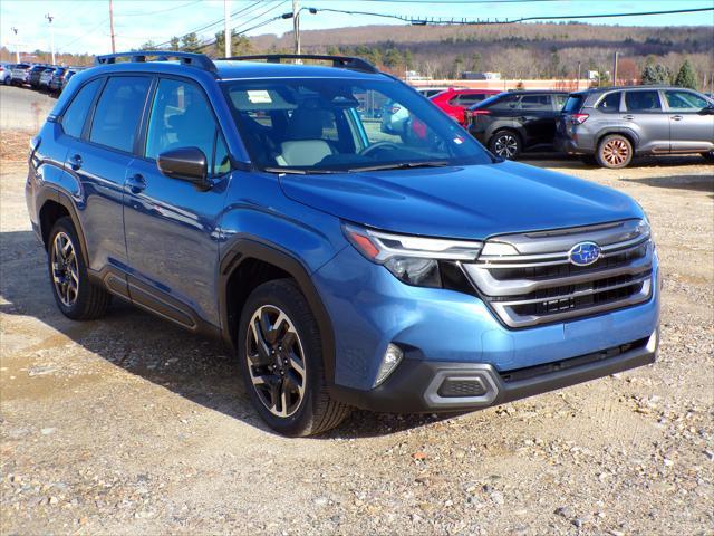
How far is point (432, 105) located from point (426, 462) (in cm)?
248

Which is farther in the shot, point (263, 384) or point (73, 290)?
point (73, 290)

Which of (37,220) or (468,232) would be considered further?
(37,220)

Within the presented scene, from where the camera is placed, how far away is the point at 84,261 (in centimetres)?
609

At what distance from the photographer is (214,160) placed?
4648 mm

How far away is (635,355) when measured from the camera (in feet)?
13.6

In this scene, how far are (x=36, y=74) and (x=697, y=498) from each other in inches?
2356

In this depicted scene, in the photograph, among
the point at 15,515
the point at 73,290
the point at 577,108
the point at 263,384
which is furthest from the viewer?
the point at 577,108

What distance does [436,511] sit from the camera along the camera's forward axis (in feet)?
11.8

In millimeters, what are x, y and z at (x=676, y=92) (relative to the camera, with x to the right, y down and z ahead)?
(6507, -3577, 17797)

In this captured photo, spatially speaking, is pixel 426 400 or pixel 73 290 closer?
pixel 426 400

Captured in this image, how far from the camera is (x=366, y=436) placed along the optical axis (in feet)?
14.4

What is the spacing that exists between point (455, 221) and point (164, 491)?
67.6 inches

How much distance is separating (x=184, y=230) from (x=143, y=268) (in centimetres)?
66

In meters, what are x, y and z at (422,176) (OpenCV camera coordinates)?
(0.33, -0.46, 4.41)

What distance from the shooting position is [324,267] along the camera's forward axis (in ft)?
12.5

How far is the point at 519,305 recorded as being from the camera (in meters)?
3.72

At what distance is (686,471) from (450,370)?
1241 millimetres

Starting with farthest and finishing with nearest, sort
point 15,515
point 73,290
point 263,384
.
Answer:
point 73,290 > point 263,384 > point 15,515

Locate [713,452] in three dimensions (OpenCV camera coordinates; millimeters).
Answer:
(1685, 873, 4133)

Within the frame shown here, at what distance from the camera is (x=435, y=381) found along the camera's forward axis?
3684 mm

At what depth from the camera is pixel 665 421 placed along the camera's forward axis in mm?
4531

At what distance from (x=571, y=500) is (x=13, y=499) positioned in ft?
7.79
